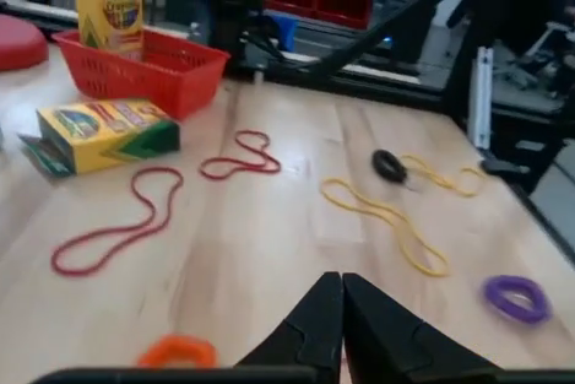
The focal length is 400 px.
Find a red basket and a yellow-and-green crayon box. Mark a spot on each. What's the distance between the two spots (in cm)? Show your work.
Red basket: pixel (174, 79), depth ≈ 39.2 cm
Yellow-and-green crayon box: pixel (106, 134), depth ≈ 32.9 cm
Gap across the image ≈ 7.8 cm
Depth gap = 39.2 - 32.9 = 6.3 cm
Total distance = √(gap across the image² + depth gap²) = √(7.8² + 6.3²) = 10.0 cm
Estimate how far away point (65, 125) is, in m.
0.33
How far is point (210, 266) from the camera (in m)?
0.27
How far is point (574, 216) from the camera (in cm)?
236.4
